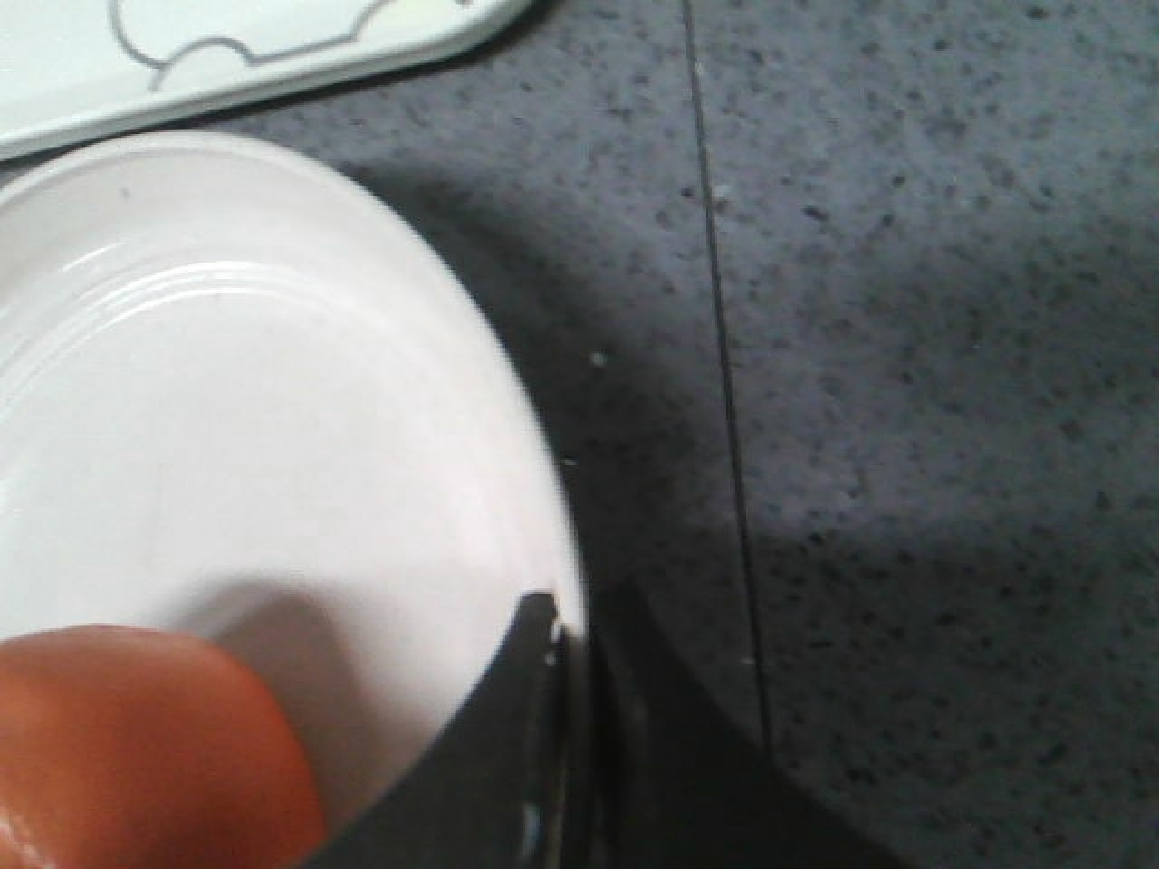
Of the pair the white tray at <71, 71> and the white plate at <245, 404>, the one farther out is the white tray.
